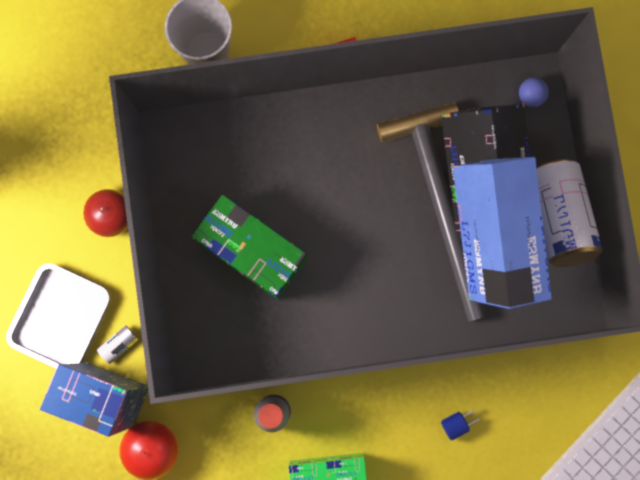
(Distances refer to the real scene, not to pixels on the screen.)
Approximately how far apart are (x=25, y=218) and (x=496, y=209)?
2.120ft

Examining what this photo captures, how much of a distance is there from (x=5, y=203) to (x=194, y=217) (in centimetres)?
26.1

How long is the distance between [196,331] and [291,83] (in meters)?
0.359

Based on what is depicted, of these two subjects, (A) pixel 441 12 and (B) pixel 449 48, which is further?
(A) pixel 441 12

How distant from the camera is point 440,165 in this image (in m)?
1.383

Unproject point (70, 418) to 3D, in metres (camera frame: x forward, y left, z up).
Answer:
(1.204, 0.295, -0.211)

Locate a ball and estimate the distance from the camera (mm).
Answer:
(533, 92), 1372 mm

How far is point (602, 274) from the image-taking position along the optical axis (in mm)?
1358

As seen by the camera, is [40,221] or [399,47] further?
[40,221]

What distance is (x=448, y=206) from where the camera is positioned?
4.493 ft

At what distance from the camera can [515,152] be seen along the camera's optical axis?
1.287 metres

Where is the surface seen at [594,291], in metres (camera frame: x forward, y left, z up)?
(1.381, -0.372, -0.070)

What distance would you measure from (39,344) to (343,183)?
0.465 m

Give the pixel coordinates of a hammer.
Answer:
(436,188)

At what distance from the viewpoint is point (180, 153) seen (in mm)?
1402

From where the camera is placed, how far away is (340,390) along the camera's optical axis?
1369mm

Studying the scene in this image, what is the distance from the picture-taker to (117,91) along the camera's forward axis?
1.254 metres

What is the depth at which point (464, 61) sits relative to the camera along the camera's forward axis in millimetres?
1395
